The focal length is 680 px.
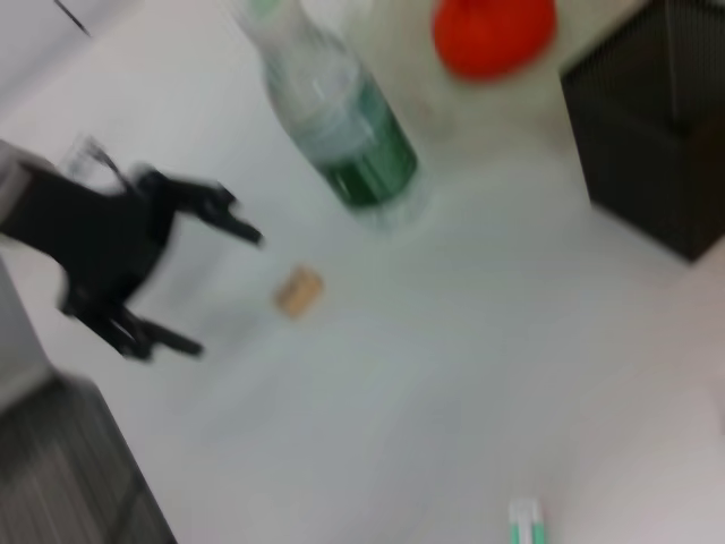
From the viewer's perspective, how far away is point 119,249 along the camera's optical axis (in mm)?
361

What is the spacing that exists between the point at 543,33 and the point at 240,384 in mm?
306

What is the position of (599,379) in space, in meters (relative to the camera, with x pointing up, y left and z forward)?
(-0.053, -0.116, 0.349)

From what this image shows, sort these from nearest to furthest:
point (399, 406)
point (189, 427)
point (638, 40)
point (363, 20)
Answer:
1. point (638, 40)
2. point (399, 406)
3. point (189, 427)
4. point (363, 20)

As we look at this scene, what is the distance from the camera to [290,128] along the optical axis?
38.0 centimetres

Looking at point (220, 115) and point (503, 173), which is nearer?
point (503, 173)

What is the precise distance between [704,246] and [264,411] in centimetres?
26.3

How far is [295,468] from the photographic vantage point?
39.3 cm

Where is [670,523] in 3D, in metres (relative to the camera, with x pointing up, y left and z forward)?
(-0.110, -0.133, 0.306)

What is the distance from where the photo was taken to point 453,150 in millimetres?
467

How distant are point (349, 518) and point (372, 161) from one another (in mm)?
197

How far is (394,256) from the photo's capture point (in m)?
0.440

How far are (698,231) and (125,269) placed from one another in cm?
28.9

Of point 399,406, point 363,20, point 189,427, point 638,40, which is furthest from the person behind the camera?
point 363,20

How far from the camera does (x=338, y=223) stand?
0.475 metres

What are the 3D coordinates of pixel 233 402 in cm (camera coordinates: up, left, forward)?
(-8.1, 8.6, 43.3)

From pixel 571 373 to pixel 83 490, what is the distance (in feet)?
3.280

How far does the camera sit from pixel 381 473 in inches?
14.59

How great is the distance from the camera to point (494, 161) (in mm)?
448

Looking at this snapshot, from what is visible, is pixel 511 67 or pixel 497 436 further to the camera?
pixel 511 67

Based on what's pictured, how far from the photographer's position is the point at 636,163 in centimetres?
32.5

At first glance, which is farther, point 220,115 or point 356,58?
point 220,115

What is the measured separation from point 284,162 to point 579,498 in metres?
0.325
